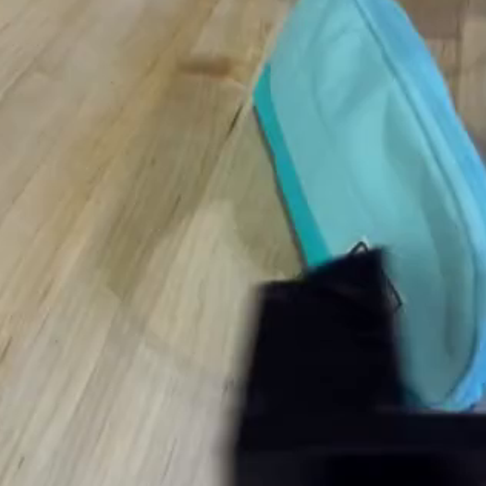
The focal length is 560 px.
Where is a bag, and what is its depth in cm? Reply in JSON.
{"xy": [385, 182], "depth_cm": 23.3}
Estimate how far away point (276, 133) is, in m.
0.300
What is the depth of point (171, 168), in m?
0.318
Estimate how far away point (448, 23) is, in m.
0.426
